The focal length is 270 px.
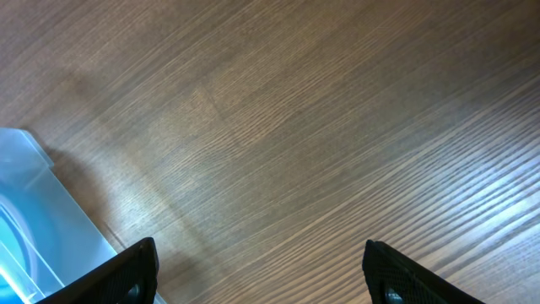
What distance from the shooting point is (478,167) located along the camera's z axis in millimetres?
310

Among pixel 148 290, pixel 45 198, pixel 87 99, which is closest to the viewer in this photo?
pixel 148 290

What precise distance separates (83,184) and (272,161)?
0.261 metres

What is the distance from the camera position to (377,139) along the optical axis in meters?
0.321

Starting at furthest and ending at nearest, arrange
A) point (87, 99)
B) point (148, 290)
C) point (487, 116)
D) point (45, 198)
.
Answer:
point (87, 99), point (45, 198), point (487, 116), point (148, 290)

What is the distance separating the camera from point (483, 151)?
30.9cm

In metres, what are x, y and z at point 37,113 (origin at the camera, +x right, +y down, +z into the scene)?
(-0.315, -0.051, 0.371)

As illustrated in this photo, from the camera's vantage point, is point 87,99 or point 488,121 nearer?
point 488,121

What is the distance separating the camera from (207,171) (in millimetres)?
347

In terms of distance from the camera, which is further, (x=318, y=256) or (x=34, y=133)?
(x=34, y=133)

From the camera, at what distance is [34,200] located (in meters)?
0.319

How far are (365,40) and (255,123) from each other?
0.162 m

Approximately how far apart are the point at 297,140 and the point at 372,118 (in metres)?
0.091

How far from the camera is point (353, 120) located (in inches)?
12.73

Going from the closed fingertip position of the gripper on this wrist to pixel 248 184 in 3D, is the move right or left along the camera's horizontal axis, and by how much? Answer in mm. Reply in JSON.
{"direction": "left", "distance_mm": 24}

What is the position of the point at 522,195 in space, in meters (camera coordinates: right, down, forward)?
(0.289, 0.050, 0.307)

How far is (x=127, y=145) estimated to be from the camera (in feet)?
1.174

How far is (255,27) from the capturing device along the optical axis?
0.331 meters

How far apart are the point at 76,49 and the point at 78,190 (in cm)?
18.9

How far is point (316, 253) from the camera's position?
33.7cm

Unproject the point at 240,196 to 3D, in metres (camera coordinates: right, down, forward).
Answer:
(-0.033, 0.057, 0.344)

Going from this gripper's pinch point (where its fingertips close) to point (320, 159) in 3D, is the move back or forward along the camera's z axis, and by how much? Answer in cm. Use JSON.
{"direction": "forward", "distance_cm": 23.5}

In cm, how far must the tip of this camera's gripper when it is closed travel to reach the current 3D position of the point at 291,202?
24.5

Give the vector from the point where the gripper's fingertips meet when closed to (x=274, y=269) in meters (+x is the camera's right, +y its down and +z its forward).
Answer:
(0.009, 0.114, 0.249)

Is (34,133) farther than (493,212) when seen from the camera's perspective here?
Yes

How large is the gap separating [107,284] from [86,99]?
373 mm

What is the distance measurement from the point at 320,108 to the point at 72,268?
33.5cm
